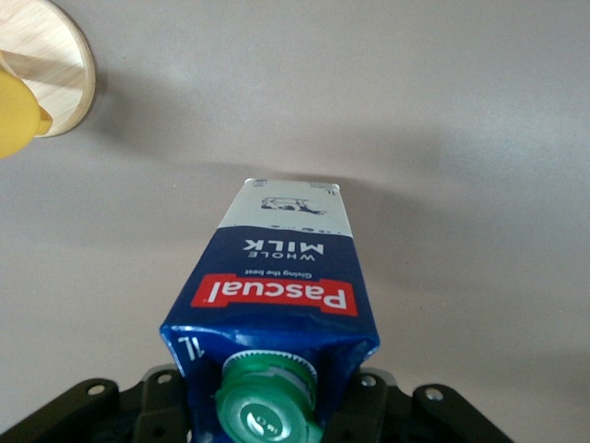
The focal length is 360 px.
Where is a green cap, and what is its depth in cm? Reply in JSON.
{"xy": [265, 397], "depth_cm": 10.3}
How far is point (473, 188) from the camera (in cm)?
37.3
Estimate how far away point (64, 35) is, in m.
0.330
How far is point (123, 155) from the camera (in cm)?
37.1
